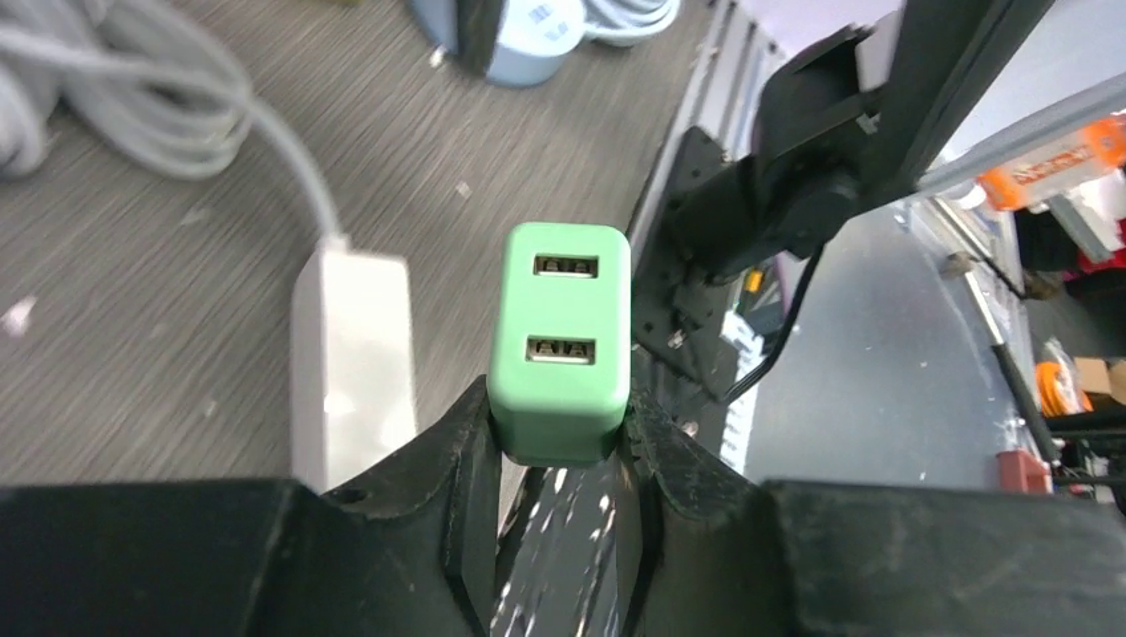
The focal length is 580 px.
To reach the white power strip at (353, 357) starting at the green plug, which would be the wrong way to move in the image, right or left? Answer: right
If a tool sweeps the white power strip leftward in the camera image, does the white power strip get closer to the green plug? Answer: no
